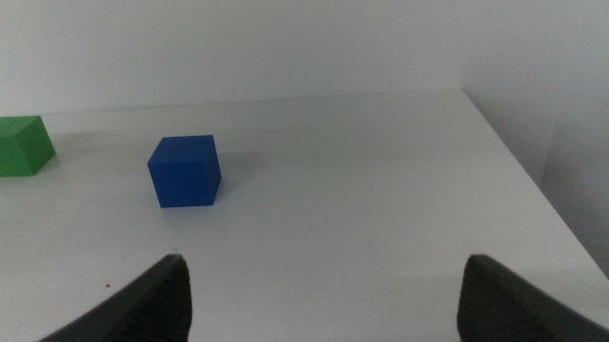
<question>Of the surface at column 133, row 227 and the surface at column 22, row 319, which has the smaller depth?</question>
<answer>The surface at column 22, row 319</answer>
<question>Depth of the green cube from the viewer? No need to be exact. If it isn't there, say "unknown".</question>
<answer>Approximately 47cm</answer>
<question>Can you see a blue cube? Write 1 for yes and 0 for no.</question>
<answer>1</answer>
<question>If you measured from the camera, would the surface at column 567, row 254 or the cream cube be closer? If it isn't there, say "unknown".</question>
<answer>unknown</answer>
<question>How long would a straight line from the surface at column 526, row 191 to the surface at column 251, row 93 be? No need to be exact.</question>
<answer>Approximately 37cm</answer>
